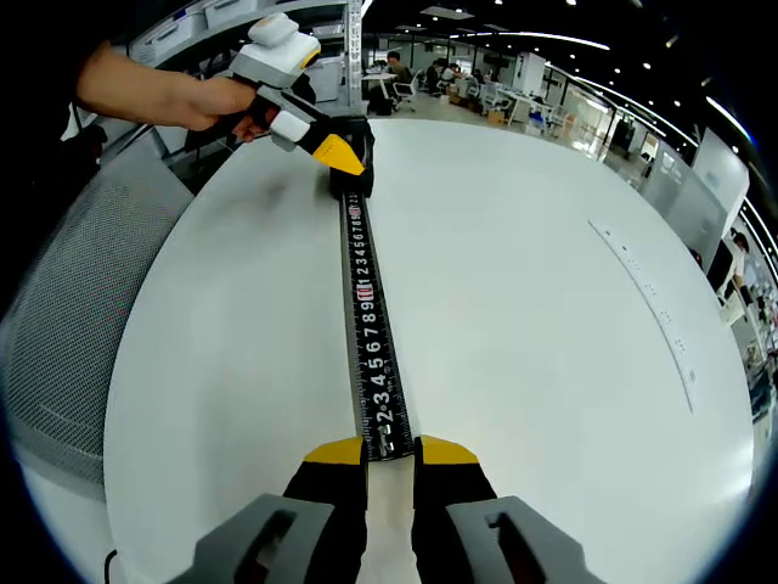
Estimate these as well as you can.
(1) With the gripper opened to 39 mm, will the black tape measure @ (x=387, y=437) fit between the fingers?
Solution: Yes.
